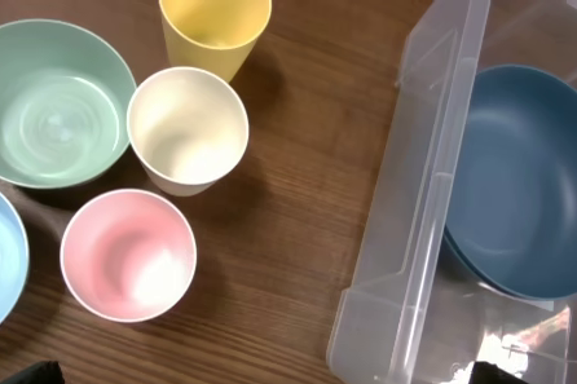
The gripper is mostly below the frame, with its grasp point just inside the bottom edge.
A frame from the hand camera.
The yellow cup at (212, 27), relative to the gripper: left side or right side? The answer is left.
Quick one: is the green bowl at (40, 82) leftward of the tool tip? yes
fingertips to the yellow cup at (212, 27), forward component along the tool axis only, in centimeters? Looks like 32.2cm.
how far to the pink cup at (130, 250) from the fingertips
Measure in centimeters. Estimated at 24.4cm.
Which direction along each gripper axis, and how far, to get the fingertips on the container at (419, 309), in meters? Move the gripper 0.083m to the right, 0.065m down and 0.115m forward.
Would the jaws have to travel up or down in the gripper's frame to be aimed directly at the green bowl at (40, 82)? You'd move up.
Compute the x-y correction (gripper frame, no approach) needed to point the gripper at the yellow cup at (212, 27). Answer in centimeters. Go 4.6cm to the left and 7.3cm up.
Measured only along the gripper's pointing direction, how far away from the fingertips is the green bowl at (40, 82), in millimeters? The green bowl at (40, 82) is 269mm ahead.
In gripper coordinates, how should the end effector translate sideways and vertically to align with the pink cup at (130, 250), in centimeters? The alignment correction needed for the pink cup at (130, 250) in the gripper's frame is 10.3cm to the left and 7.8cm down.
